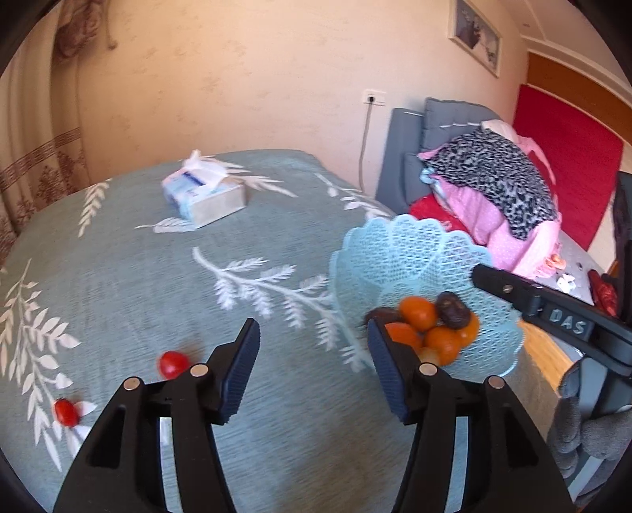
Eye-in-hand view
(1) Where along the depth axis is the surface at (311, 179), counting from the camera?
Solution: 18.5 inches
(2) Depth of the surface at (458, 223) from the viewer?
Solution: 46.3 inches
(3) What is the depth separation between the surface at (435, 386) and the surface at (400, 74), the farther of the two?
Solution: 41.6 inches
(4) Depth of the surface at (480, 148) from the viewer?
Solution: 44.4 inches
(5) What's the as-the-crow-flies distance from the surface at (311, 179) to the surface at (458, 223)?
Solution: 42.4 inches
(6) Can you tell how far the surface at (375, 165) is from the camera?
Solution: 58.9 inches
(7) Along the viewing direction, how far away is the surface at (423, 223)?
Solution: 11.0 inches
